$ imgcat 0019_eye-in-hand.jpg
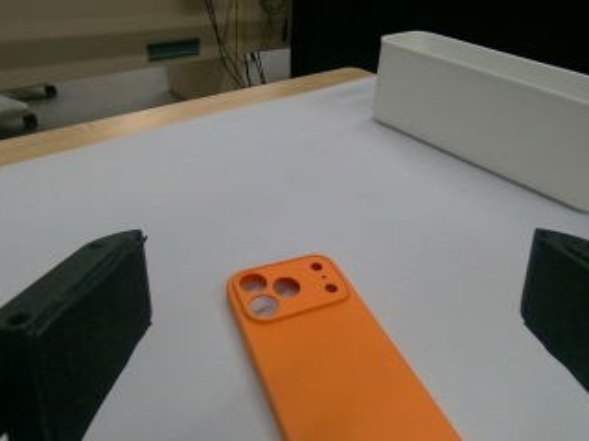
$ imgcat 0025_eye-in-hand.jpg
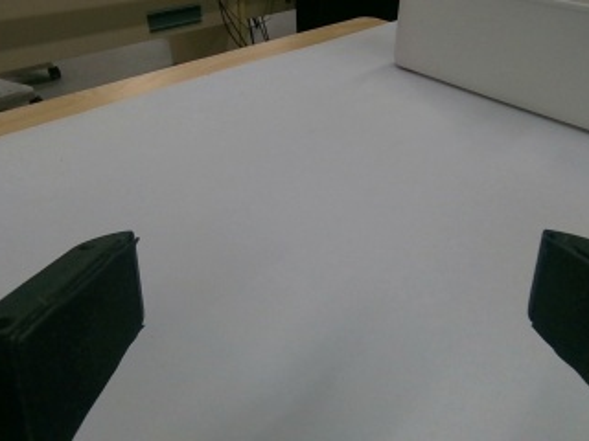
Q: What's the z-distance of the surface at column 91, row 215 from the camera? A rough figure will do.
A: 25 centimetres
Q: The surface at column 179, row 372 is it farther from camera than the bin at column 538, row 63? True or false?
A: false
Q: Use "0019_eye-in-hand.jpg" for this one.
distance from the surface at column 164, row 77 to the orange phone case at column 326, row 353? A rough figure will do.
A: 230 centimetres
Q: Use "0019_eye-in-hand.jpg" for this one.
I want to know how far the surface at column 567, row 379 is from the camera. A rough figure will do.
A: 23 centimetres
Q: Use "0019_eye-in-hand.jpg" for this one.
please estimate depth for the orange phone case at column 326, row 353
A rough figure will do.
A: 21 centimetres
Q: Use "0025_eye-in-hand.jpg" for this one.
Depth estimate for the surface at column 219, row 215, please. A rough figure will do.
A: 25 centimetres
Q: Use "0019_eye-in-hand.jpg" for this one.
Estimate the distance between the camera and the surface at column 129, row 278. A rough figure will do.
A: 8 centimetres
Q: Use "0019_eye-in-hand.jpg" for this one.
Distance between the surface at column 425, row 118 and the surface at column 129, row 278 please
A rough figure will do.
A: 42 centimetres
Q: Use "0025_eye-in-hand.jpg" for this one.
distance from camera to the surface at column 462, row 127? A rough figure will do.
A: 35 centimetres
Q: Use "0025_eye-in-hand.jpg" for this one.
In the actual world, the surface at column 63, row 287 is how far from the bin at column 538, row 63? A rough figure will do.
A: 40 centimetres
